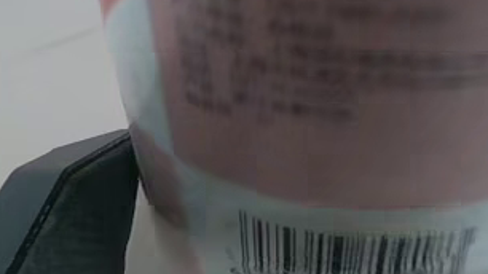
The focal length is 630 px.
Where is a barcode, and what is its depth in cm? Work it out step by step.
Position in the image: (377, 268)
Endpoints: (239, 253), (463, 269)
Size in pixels = √((463 − 239)² + (269 − 253)²) = 225 px
Real size ≈ 2.5 cm
Distance from the camera = focal length × real size / size in pixels = 630 × 2.5 / 225 = 7.0 cm
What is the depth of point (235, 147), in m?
0.061
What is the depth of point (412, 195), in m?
0.061
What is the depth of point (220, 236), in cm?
7.0
